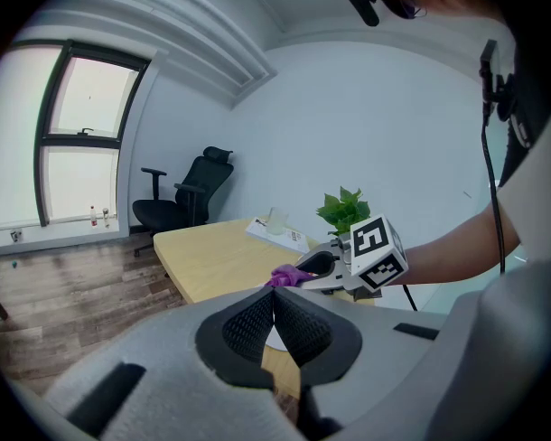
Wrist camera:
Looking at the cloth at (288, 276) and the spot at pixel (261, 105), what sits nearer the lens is the cloth at (288, 276).
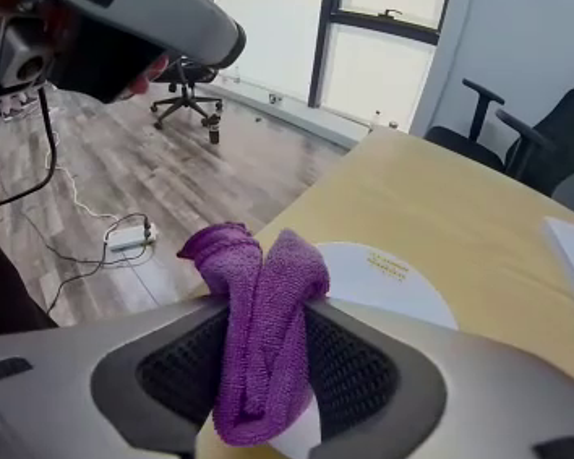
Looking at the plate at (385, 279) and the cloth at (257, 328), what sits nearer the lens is the cloth.
